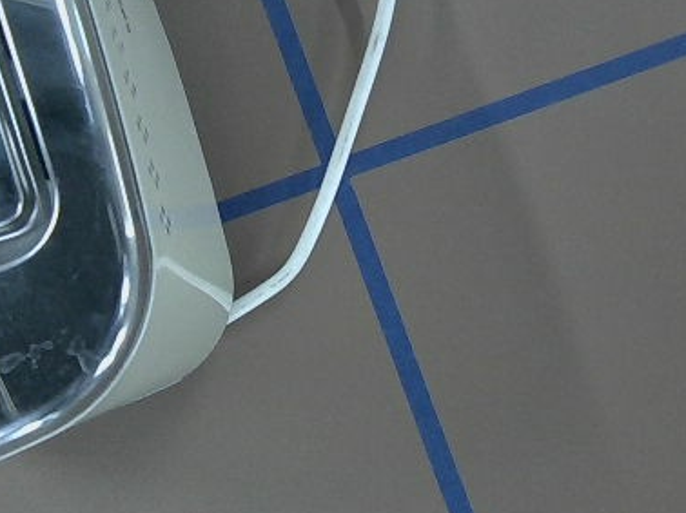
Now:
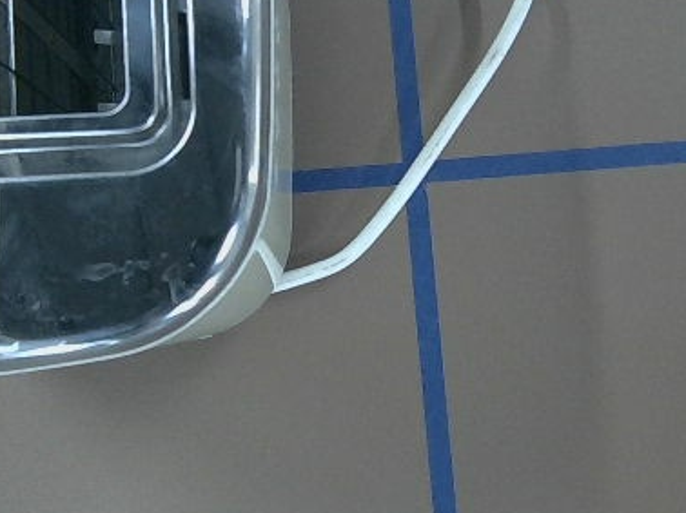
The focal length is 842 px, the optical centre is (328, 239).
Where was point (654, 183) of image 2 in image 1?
[565, 118]
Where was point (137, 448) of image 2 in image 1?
[143, 504]
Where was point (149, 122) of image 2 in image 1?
[19, 210]
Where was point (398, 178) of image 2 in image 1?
[319, 181]
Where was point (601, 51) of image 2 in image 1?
[481, 6]
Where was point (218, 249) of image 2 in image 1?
[114, 310]
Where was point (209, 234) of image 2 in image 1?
[102, 299]
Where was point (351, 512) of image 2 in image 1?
[362, 508]
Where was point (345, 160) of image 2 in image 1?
[267, 177]
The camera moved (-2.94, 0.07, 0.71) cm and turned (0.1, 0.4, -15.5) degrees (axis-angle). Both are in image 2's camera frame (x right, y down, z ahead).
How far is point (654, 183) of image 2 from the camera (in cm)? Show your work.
In image 1: (565, 118)
Lens distortion: small
With the camera's turn undone = (565, 118) rotated by (-0.1, -0.4, 15.5) degrees = (582, 187)
Parallax in x = 582 − 654 = -72 px
Pixels from centre = 582 − 328 = 254 px
Depth = (focal length × move right − pixels from centre × move ahead) ÷ parallax = (842 × (-2.94) − 254 × 0.71) ÷ (-72) = (-2475.48 − 180.34) ÷ (-72) = -2655.82 ÷ (-72) = 36.9 cm
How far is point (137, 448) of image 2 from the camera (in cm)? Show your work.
In image 1: (143, 504)
Lens distortion: small
With the camera's turn undone = (143, 504) rotated by (-0.1, -0.4, 15.5) degrees = (72, 446)
Parallax in x = 72 − 137 = -65 px
Pixels from centre = 72 − 328 = -256 px
Depth = (focal length × move right − pixels from centre × move ahead) ÷ parallax = (842 × (-2.94) − (-256) × 0.71) ÷ (-65) = (-2475.48 − (-181.76)) ÷ (-65) = -2293.72 ÷ (-65) = 35.3 cm
